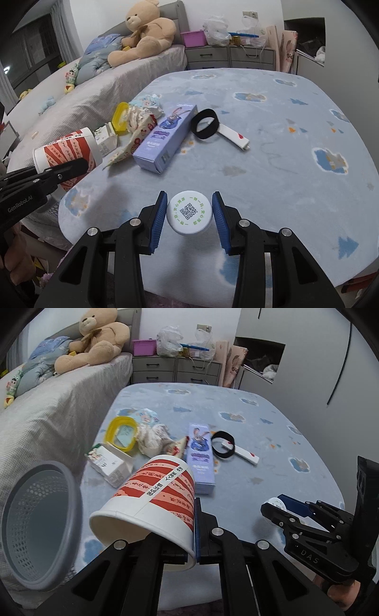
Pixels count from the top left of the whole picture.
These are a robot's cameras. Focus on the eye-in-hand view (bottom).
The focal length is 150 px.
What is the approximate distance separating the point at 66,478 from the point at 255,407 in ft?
2.10

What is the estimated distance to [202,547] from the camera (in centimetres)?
6.9

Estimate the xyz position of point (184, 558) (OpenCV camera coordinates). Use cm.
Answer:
(-0.3, 4.6, 6.6)

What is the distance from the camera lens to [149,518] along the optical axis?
67 millimetres

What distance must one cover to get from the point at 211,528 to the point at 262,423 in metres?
0.45

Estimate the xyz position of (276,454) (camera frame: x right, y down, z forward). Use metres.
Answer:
(0.226, -0.041, 0.332)

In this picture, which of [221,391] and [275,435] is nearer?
[275,435]

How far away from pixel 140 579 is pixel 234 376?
1.74m

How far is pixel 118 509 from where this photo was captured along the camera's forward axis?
6.7cm

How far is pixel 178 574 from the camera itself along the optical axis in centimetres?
14.9

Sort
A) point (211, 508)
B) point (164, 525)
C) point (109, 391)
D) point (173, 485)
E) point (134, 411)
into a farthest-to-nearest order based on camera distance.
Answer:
1. point (109, 391)
2. point (134, 411)
3. point (211, 508)
4. point (173, 485)
5. point (164, 525)

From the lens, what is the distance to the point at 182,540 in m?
0.07

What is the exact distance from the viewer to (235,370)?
1.28m

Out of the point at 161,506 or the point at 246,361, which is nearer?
the point at 161,506

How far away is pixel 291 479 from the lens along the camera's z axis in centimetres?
28.4

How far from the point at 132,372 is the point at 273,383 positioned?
132.1cm

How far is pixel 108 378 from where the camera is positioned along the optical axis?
70.7 cm

